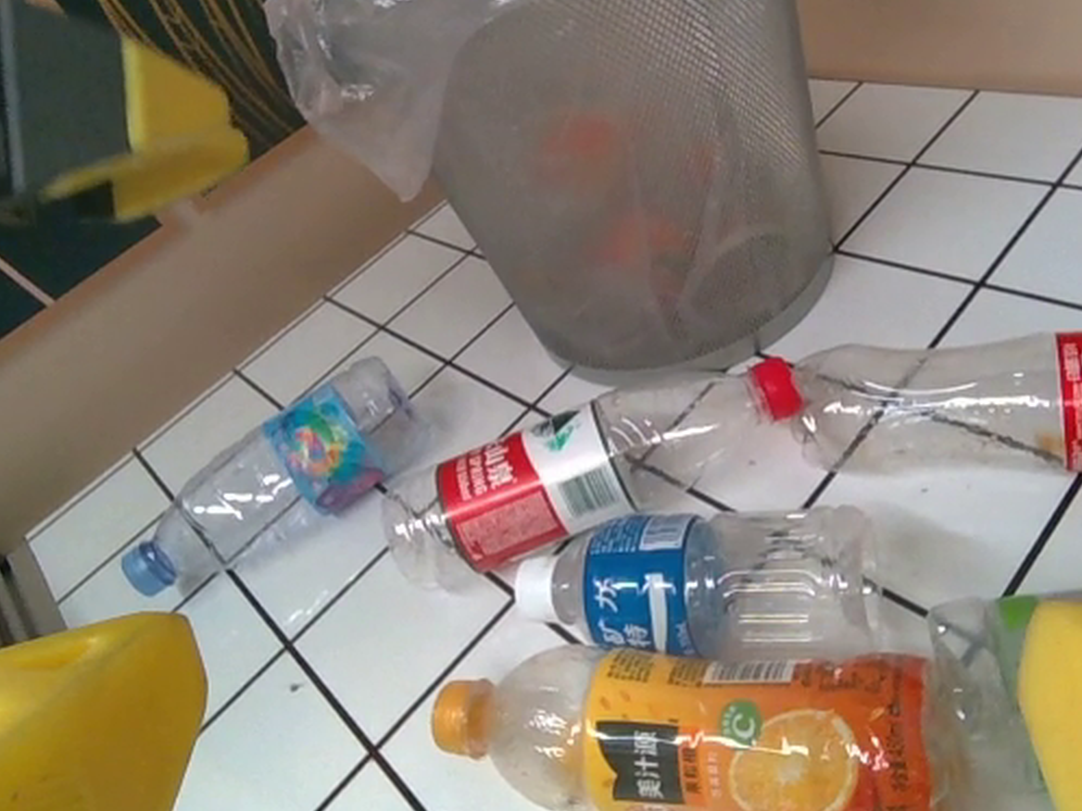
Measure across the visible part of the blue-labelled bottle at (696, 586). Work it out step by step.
True size ≈ 15.5 cm
Edges: (515, 592), (865, 581)
Apparent size = √((865 - 515)² + (592 - 581)²) = 350 px
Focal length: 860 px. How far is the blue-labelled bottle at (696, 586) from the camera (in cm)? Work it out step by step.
Depth = focal length · true size / apparent size = 860 · 15.5 / 350 = 38.1 cm
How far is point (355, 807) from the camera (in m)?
0.394
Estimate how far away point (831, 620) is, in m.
0.358
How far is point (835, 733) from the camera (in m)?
0.283
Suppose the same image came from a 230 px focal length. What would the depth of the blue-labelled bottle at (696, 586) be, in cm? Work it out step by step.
Depth = focal length · true size / apparent size = 230 · 15.5 / 350 = 10.2 cm
